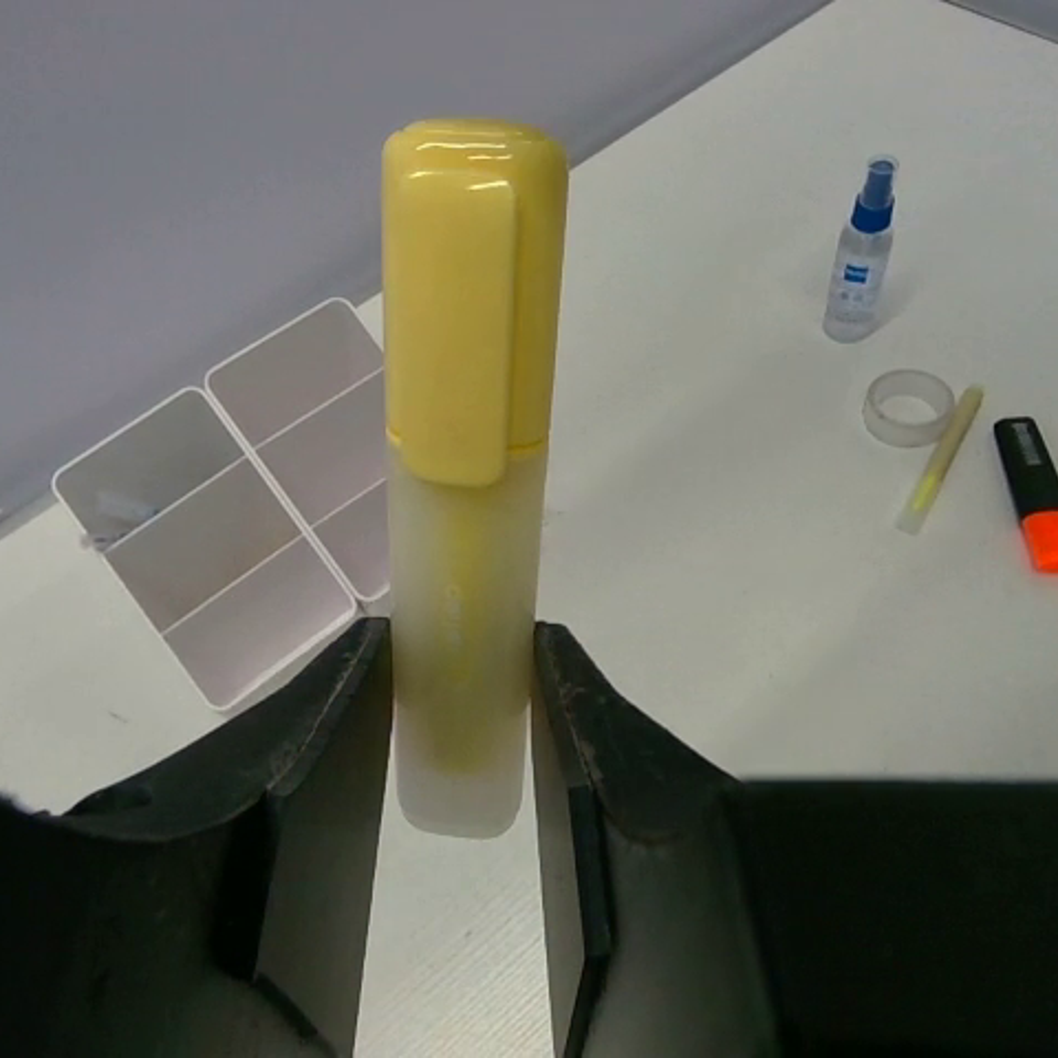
Which direction should the tape roll at (893, 428) be pushed, away from the camera or toward the camera, so it ends up the same distance from the lens as the yellow marker at (472, 188)? Answer: toward the camera
Which of the yellow marker at (472, 188) or the blue-capped bottle at (865, 243) could the wrist camera touch with a longer straight move? Answer: the blue-capped bottle
If the tape roll at (893, 428) were dragged vertically to the bottom of the photo, would the bottom-left quarter contain it? Answer: no
Taking x to grow rightward, would the offset dx = x_centre - x_object for the orange marker at (1056, 545) be positive or negative? Answer: negative
If a cloth were dragged sideways across the view toward the right, which would be the final one it met, the tape roll at (893, 428) or the yellow marker at (472, 188)? Answer: the tape roll
